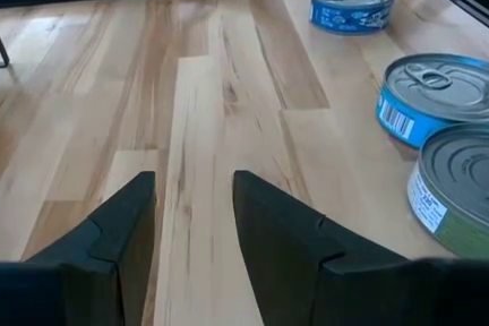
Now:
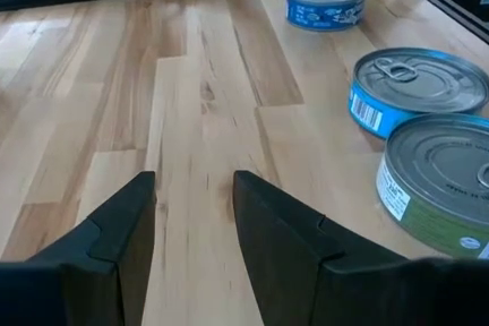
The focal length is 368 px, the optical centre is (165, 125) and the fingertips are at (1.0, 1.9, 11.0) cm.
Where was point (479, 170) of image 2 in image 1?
out of view
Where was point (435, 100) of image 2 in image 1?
[470, 109]
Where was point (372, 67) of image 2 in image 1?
[403, 73]
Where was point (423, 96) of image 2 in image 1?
[458, 105]
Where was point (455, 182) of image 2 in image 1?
out of view
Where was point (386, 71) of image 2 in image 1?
[418, 78]
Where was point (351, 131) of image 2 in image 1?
[380, 138]
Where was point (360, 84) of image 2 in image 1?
[391, 90]
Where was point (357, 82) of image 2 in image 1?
[387, 87]
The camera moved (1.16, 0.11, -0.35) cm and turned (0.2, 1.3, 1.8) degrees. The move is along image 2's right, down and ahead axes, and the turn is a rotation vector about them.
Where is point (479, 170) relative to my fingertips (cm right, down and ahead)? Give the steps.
In image 1: out of view, so can't triangulate
Depth ~ 19.6 cm
Right of the camera ~ 17.0 cm
Down from the camera ~ 2.4 cm
From the fingertips = (right, down, depth) - fingertips = (17.0, 2.4, 19.6) - (1.0, 1.9, 11.0) = (16.0, 0.5, 8.6) cm
Between the fingers? no
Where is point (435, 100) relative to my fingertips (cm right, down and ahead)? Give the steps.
In image 1: (470, 109)
Lens distortion: small
Without the rotation = (470, 109) rotated by (-0.2, -1.3, -1.8) degrees = (456, 101)
Shift in x = 456 - 435 = 21 px
Pixels from centre = 456 - 165 = 291 px
Depth = (focal length * move right - pixels from centre * move ahead) / shift = (368 * 1.16 - 291 * (-0.35)) / 21 = (426.88 - (-101.85)) / 21 = 528.73 / 21 = 25.2 cm
Right of the camera ~ 18.7 cm
Down from the camera ~ -1.8 cm
From the fingertips = (right, down, depth) - fingertips = (18.7, -1.8, 25.2) - (1.0, 1.9, 11.0) = (17.7, -3.7, 14.2) cm
Between the fingers? no
